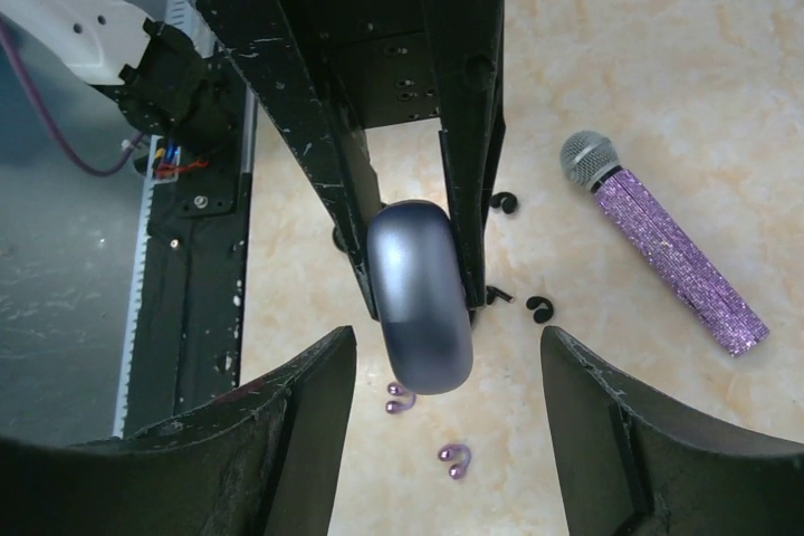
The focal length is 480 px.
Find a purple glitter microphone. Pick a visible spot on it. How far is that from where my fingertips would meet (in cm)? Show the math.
Where the fingertips would meet: at (448, 338), depth ≈ 14.9 cm
Purple glitter microphone: at (594, 170), depth ≈ 43.1 cm
Forward = object depth - fingertip depth = 43.1 - 14.9 = 28.2 cm
Right of the fingertips ≈ 12.3 cm
Down from the fingertips ≈ -11.1 cm
Distance = √(forward² + right² + down²) = √(28.2² + 12.3² + (-11.1)²) = 32.7 cm
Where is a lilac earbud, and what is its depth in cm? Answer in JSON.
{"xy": [452, 451], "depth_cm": 42.4}
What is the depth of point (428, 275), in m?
0.140
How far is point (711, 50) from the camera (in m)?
0.489
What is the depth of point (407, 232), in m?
0.142
